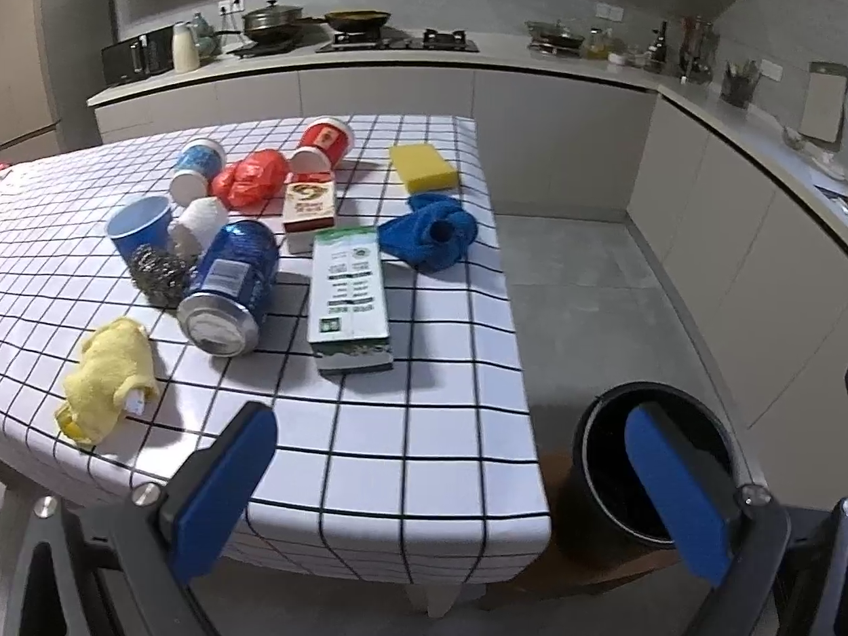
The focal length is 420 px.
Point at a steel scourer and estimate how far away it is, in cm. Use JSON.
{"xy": [157, 267], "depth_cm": 29.1}
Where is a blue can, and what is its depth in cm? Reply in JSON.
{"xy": [230, 286], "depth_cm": 25.0}
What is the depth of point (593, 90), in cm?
159.1
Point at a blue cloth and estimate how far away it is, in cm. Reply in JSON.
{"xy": [430, 230], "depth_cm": 33.4}
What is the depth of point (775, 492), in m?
0.841
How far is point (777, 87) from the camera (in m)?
1.296
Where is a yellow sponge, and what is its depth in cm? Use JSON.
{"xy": [423, 165], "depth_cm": 47.5}
